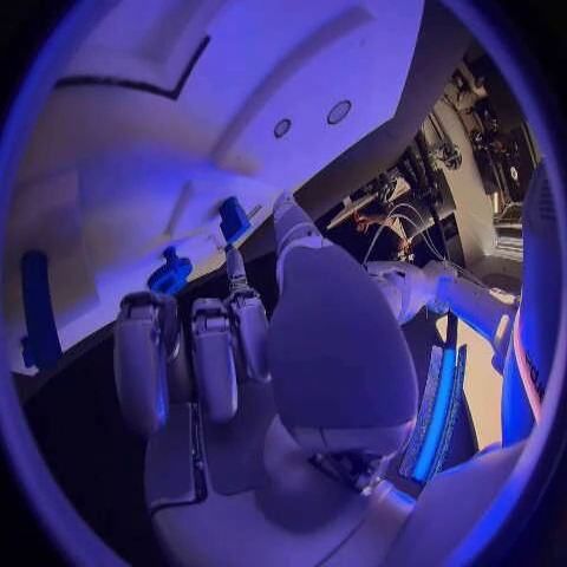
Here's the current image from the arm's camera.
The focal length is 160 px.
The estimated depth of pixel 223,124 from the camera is 0.065 m.
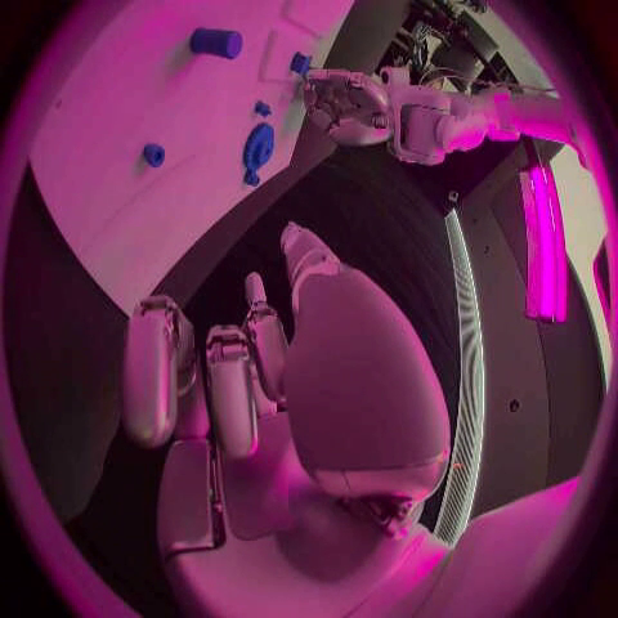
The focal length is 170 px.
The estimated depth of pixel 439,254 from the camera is 1.477 m.
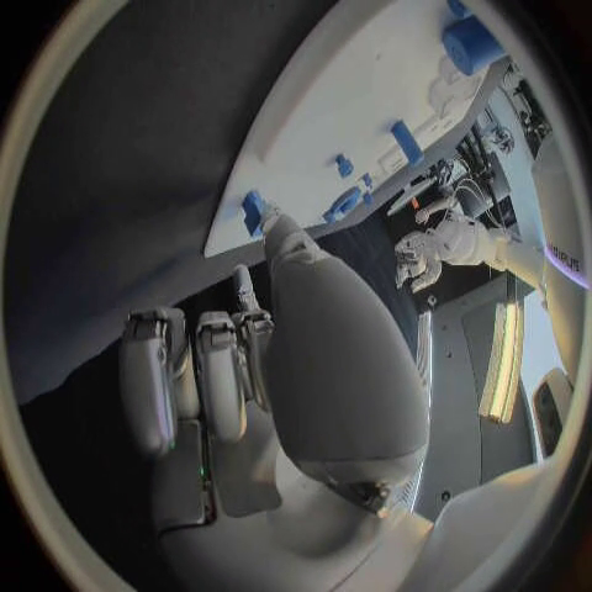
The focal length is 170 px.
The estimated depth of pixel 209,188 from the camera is 0.098 m.
